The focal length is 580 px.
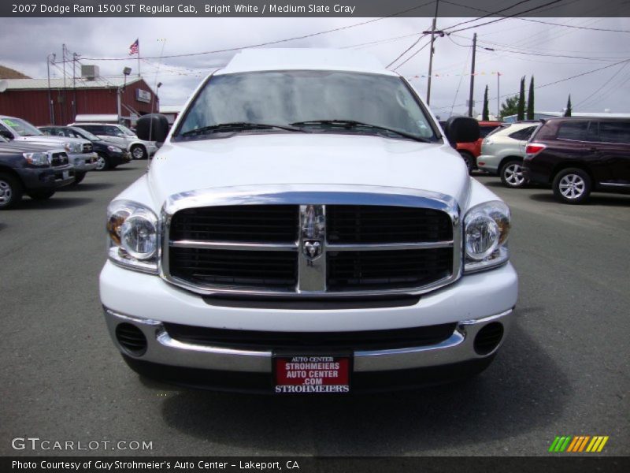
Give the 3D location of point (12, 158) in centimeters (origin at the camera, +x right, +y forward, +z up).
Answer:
(-552, 1053, 142)

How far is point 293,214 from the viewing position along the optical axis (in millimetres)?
2600

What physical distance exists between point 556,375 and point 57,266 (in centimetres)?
514

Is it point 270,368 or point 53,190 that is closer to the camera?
point 270,368

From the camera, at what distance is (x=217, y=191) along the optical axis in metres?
2.62

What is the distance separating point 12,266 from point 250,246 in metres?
4.73

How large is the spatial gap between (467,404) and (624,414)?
32.6 inches

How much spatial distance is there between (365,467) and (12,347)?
2687mm

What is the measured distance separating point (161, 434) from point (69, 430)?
47cm

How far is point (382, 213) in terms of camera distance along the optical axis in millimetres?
2635

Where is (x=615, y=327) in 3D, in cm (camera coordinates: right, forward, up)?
(233, 447, -71)

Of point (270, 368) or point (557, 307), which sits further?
point (557, 307)

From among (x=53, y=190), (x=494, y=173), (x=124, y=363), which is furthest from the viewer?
(x=494, y=173)

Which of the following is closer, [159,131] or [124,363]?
[124,363]

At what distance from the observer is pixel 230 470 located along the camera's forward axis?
261cm

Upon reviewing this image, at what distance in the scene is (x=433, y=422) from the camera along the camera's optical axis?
9.91ft

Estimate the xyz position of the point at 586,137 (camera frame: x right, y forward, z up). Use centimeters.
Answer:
(556, 1180, 202)

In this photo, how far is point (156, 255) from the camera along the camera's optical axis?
2746 millimetres

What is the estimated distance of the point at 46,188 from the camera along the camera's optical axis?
10930mm

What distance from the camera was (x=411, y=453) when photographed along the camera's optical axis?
8.97 feet

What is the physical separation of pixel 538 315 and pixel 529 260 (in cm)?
217

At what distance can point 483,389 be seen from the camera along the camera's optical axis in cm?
338

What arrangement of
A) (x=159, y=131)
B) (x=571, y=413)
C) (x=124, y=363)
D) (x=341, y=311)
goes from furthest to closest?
(x=159, y=131) → (x=124, y=363) → (x=571, y=413) → (x=341, y=311)
